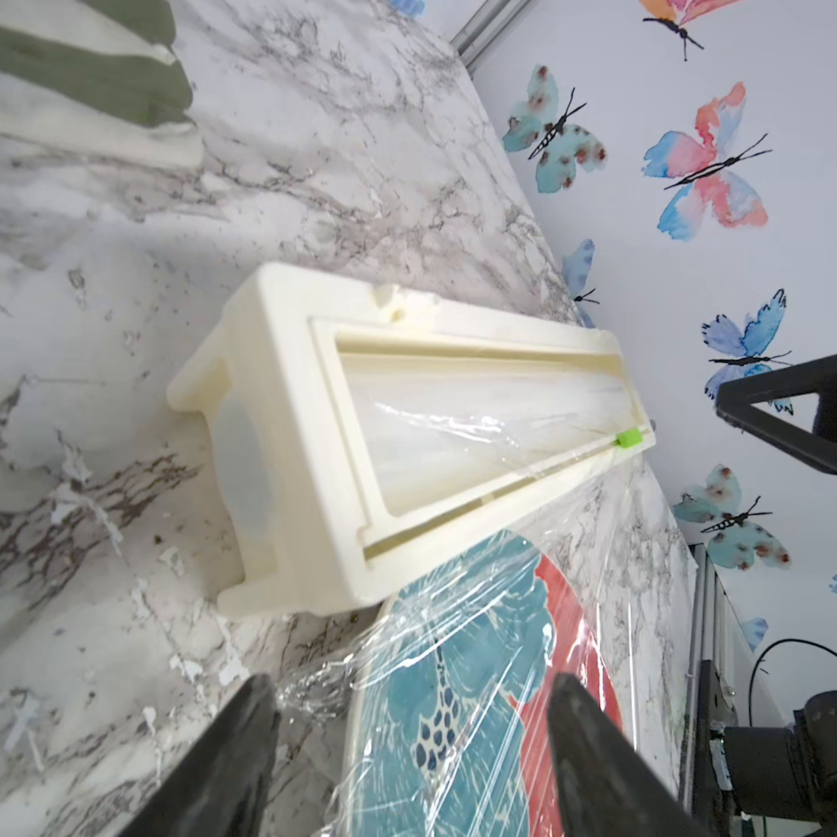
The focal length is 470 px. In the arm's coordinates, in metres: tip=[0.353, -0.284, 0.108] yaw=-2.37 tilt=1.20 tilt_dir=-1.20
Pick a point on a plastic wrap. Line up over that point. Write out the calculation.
Plastic wrap: at (433, 690)
Going straight down, the gripper lands at: (199, 712)
Offset right in the image ≈ 0.098 m
Offset up in the image ≈ 0.011 m
Image right, in the arm's axes = (cos(yaw), sin(yaw)) = (cos(-2.37), sin(-2.37)) = (-0.717, -0.697)
Image up, in the arm's axes = (-sin(yaw), cos(yaw)) = (0.697, -0.717)
Move = offset right * image right + offset up * image up = 0.098 * (-0.717, -0.697) + 0.011 * (0.697, -0.717) = (-0.063, -0.076) m
Goal = tip + move = (0.353, -0.284) + (-0.063, -0.076) = (0.290, -0.360) m
Length of the move = sqrt((-0.063)^2 + (-0.076)^2) = 0.099 m
Already lined up (within 0.02 m)? 0.099 >= 0.02, so no
